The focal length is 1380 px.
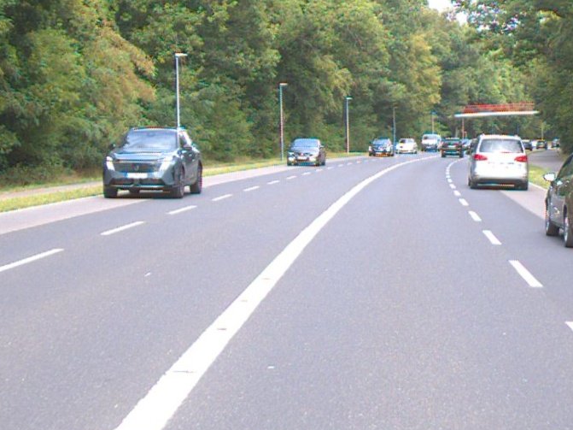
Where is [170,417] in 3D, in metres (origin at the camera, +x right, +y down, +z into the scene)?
(-0.65, 1.08, 7.87)

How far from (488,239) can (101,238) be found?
602cm

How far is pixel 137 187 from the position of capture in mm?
34079

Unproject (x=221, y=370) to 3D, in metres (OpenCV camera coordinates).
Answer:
(-0.43, 0.99, 9.39)

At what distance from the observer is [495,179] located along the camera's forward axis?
141 ft

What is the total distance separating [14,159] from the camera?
51.7 m

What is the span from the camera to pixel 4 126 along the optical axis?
48452 mm

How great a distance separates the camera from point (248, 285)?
14.8 meters

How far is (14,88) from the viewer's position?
48.4 meters

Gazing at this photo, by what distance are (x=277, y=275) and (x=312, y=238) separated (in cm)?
574

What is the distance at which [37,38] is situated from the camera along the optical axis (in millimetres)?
48164

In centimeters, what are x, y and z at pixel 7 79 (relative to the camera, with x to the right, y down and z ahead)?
(-950, -441, 4766)

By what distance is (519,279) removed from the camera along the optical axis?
51.7 feet

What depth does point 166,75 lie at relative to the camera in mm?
73125

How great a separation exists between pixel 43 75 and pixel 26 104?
7.23 feet
